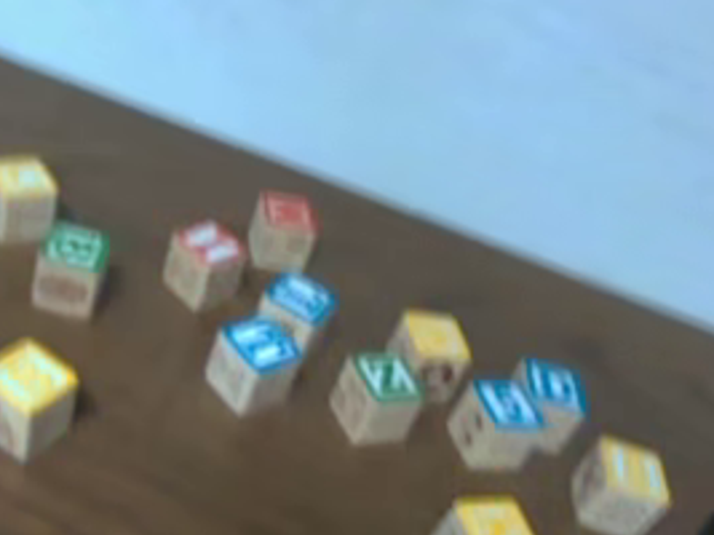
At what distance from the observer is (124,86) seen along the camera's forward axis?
59.4cm

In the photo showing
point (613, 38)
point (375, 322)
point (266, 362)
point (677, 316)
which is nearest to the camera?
point (266, 362)

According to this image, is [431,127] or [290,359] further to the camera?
[431,127]

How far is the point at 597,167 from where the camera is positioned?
56.9 centimetres

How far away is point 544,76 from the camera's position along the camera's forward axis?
0.546 meters

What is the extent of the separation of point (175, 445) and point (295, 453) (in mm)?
57

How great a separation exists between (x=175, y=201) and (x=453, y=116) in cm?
18.2

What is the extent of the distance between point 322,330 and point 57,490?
0.529ft

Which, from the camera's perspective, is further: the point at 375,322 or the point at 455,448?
the point at 375,322

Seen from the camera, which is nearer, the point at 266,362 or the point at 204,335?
the point at 266,362

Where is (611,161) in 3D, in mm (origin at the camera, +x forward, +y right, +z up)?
(567, 152, 63)

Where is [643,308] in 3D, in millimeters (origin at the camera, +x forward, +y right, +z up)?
(609, 187, -29)

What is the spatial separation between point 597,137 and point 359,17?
6.36 inches

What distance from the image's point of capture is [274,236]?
48.3cm

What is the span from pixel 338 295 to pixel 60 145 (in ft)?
0.649

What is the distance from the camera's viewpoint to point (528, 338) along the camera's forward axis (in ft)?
1.753

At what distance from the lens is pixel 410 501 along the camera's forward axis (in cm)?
39.7

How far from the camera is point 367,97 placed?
0.570 m

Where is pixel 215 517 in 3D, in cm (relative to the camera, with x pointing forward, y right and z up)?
(35.0, -5.9, -10.4)

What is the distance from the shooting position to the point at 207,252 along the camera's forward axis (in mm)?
441

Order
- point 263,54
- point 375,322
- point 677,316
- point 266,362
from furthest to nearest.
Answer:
1. point 677,316
2. point 263,54
3. point 375,322
4. point 266,362

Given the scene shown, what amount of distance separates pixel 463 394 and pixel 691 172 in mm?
210

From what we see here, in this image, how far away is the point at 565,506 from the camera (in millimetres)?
430
